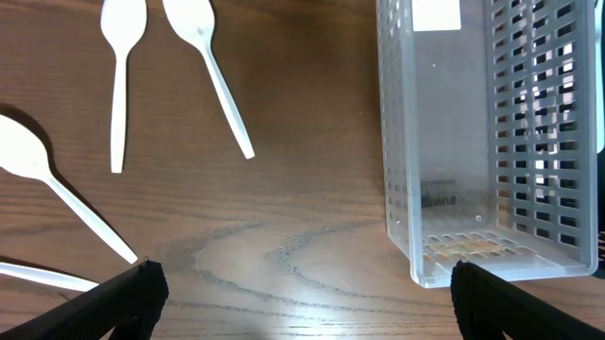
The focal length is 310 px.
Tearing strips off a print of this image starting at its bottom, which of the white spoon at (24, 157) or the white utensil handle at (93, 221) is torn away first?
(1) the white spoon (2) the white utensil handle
2
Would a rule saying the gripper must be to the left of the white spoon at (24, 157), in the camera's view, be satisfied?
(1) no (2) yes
1
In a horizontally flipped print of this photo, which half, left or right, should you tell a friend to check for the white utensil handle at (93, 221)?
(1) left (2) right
2
